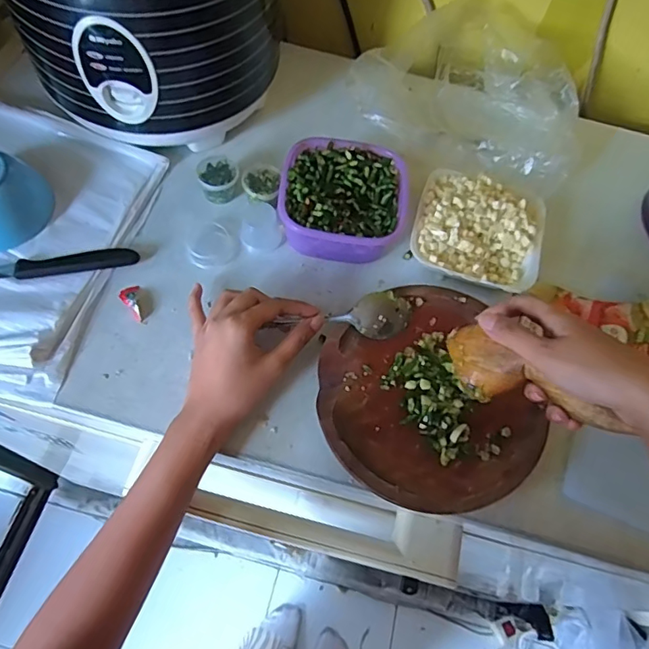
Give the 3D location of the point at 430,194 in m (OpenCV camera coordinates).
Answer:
(0.104, -0.128, 0.509)

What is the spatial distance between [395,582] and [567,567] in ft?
1.515

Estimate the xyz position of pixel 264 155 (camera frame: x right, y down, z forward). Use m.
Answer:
(-0.066, -0.185, 0.566)

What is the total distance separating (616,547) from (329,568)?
868 mm

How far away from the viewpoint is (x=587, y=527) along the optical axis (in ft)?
1.402

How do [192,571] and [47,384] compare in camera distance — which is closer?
[47,384]

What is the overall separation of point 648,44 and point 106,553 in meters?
0.769

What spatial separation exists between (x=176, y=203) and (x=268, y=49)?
17.9 cm

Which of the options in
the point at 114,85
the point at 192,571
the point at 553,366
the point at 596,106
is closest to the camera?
the point at 553,366

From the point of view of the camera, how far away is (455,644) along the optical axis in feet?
4.122

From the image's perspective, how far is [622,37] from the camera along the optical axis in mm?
610

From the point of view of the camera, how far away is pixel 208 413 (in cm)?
39.7

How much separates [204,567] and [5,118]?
1.096 m

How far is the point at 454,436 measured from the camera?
424 mm

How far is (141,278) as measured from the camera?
48.7cm

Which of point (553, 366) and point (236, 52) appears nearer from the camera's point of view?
point (553, 366)

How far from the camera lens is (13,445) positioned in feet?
3.909

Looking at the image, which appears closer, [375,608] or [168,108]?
[168,108]

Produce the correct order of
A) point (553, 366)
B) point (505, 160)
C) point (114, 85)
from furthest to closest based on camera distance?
point (505, 160) → point (114, 85) → point (553, 366)

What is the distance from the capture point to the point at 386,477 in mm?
404

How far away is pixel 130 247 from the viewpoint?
1.642ft

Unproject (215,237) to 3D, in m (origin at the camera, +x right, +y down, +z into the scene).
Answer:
(-0.105, -0.084, 0.499)

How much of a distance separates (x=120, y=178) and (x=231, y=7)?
0.633 ft
